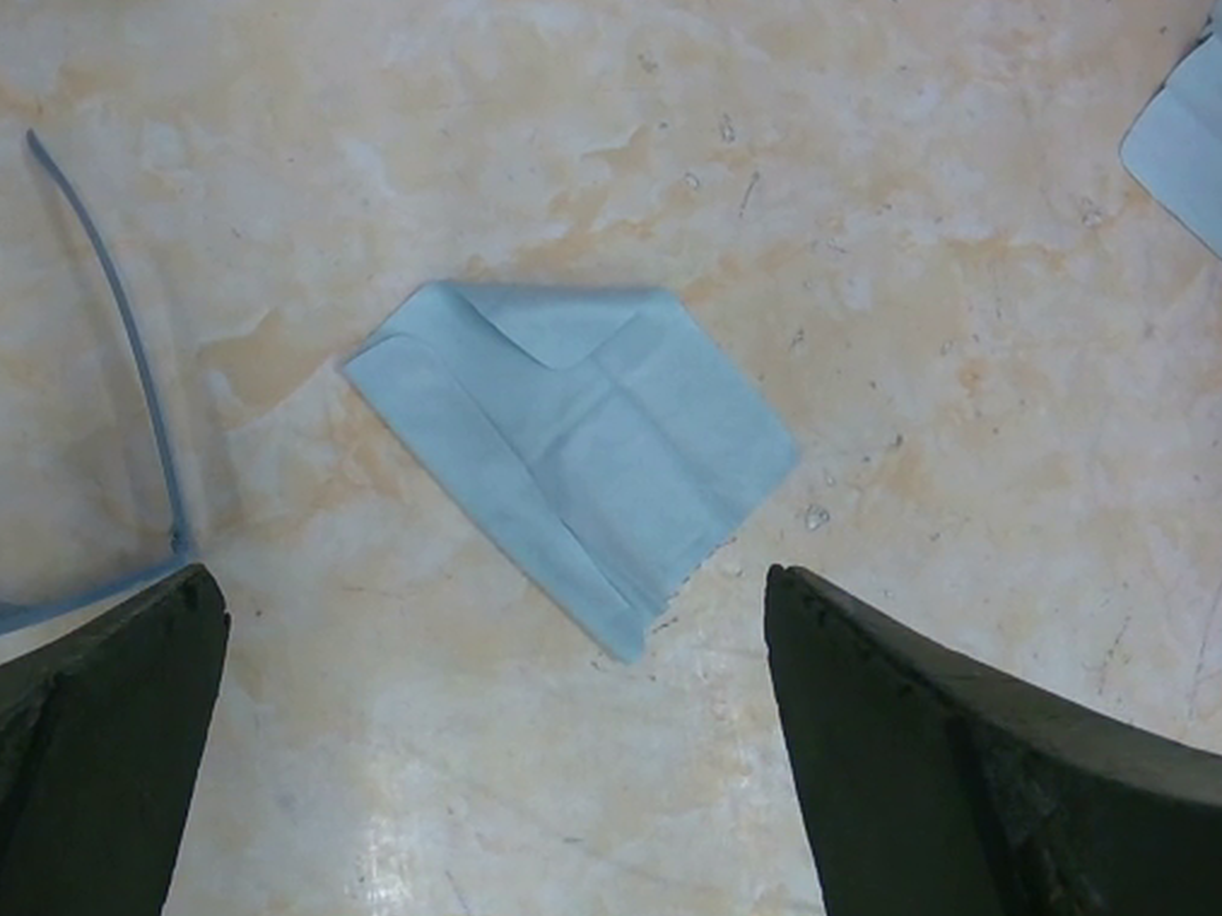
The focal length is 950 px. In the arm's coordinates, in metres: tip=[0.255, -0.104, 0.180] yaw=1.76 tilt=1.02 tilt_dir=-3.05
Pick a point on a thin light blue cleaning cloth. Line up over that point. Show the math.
Thin light blue cleaning cloth: pixel (582, 420)
Spot straight below the gripper: (425, 602)
Offset right in the image ≈ 0.054 m
Offset up in the image ≈ 0.062 m
Image right, in the arm's axes = (cos(yaw), sin(yaw)) = (cos(1.76), sin(1.76)) = (-0.188, 0.982)
Image up, in the arm's axes = (-sin(yaw), cos(yaw)) = (-0.982, -0.188)
Move = offset right * image right + offset up * image up = 0.054 * (-0.188, 0.982) + 0.062 * (-0.982, -0.188) = (-0.071, 0.041) m
New position = tip + move = (0.255, -0.104) + (-0.071, 0.041) = (0.184, -0.063) m
Distance to move = sqrt((-0.071)^2 + 0.041^2) = 0.082 m
Lined up before the move (within 0.02 m)? 0.082 >= 0.02, so no
